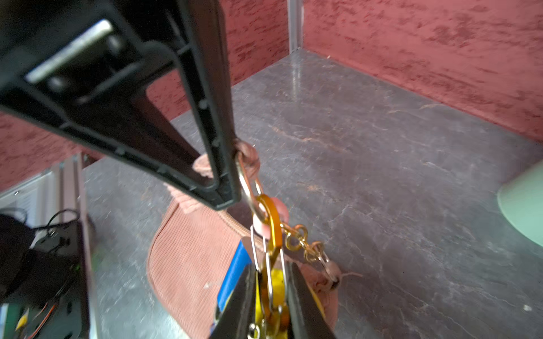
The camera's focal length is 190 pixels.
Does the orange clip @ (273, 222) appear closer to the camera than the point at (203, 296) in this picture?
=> yes
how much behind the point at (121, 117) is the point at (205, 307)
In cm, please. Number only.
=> 16.2
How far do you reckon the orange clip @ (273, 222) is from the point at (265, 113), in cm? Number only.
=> 41.4
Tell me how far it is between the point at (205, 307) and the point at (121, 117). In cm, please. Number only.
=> 24.4
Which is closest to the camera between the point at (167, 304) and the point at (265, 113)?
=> point at (167, 304)
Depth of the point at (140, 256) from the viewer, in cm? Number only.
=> 30.8
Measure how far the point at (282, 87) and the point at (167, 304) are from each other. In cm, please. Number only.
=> 50.2
